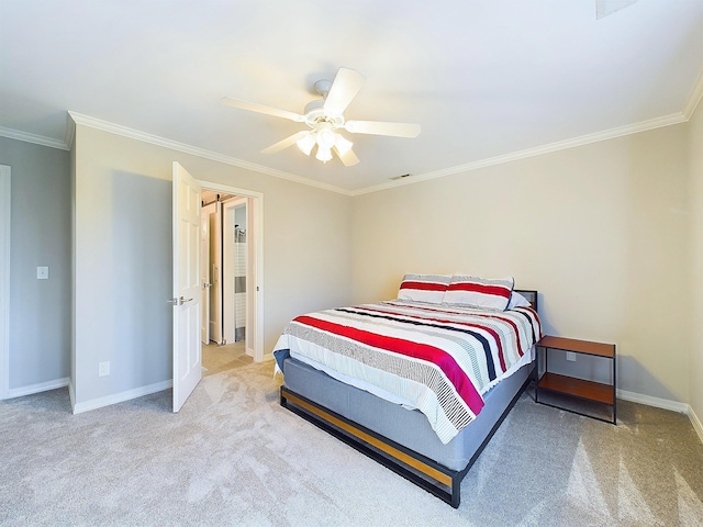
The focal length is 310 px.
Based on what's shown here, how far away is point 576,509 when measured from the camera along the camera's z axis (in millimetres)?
1525

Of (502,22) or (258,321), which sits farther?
(258,321)

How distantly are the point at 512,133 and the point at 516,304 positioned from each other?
1.64 metres

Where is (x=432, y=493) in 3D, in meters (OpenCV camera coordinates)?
(0.43, 1.23, 1.64)

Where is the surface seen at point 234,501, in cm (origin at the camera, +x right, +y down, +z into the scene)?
(-61, 123, 160)

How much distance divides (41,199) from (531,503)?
4.54 m

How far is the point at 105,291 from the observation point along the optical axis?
105 inches

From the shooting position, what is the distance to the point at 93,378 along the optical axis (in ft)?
8.59

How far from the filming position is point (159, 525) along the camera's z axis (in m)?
1.45

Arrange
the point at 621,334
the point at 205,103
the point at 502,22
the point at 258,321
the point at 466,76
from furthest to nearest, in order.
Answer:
the point at 258,321 > the point at 621,334 > the point at 205,103 > the point at 466,76 > the point at 502,22

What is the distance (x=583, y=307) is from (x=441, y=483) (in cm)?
229

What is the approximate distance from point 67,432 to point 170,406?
25.7 inches

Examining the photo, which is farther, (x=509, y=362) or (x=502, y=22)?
(x=509, y=362)

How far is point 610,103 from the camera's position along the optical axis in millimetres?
2318

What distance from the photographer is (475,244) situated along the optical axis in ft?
12.1

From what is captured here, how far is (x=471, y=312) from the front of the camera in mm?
2861

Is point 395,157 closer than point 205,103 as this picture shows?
No

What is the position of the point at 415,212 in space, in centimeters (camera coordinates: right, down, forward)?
(88, -70, 423)

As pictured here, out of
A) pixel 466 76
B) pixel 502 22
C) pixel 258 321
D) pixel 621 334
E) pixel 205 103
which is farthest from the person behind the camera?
pixel 258 321

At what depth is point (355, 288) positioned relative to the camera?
4992 mm

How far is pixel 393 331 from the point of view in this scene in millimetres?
2145

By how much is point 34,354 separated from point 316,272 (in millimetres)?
3056

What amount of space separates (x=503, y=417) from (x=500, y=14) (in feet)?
8.35
